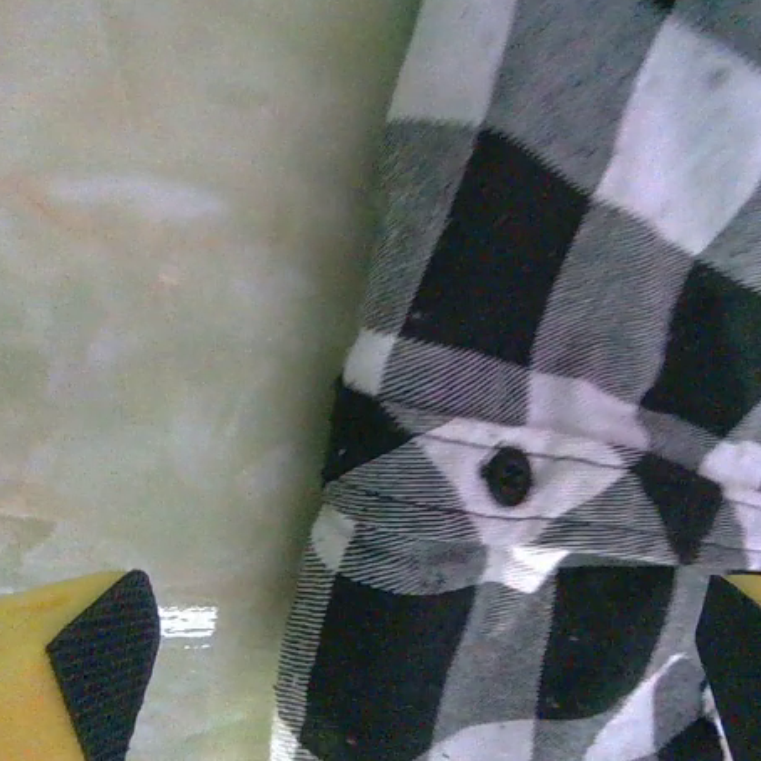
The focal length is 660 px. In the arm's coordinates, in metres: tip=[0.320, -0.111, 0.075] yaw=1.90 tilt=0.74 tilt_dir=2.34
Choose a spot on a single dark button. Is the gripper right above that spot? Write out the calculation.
Single dark button: at (507, 475)
Going straight down, the gripper lands at: (252, 451)
Error right in the picture ≈ 0.042 m
Error up in the picture ≈ -0.005 m
Picture right, in the arm's axes = (cos(yaw), sin(yaw)) = (cos(1.90), sin(1.90)) = (-0.323, 0.946)
Picture up, in the arm's axes = (-sin(yaw), cos(yaw)) = (-0.946, -0.323)
Move = error right × picture right + error up × picture up = 0.042 × (-0.323, 0.946) + (-0.005) × (-0.946, -0.323) = (-0.009, 0.041) m
Target = tip + move = (0.320, -0.111) + (-0.009, 0.041) = (0.311, -0.070) m
Distance to move = √((-0.009)² + 0.041²) = 0.042 m
Lined up (within 0.02 m)? 0.042 ≥ 0.02, so no
